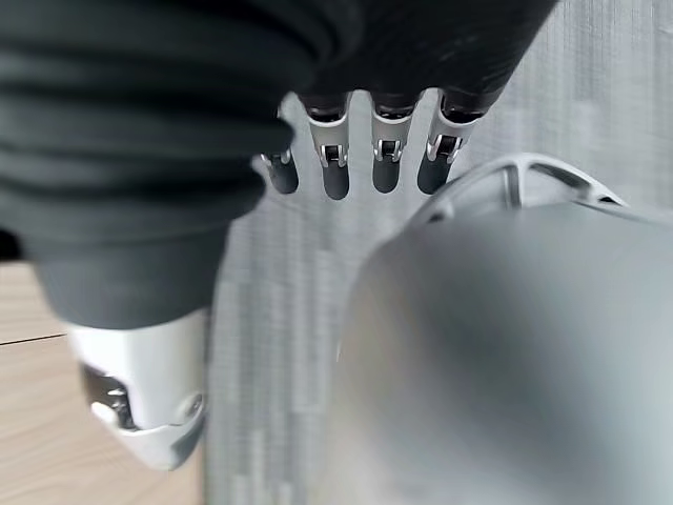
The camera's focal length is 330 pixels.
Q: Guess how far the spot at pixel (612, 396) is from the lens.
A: 13.8 centimetres
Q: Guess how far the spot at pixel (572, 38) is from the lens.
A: 55.9 centimetres
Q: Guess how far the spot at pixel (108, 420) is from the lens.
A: 9.5 centimetres
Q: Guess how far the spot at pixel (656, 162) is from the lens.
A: 53.5 centimetres
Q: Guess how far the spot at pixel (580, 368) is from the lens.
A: 14.8 centimetres
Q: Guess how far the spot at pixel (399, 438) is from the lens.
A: 15.6 centimetres
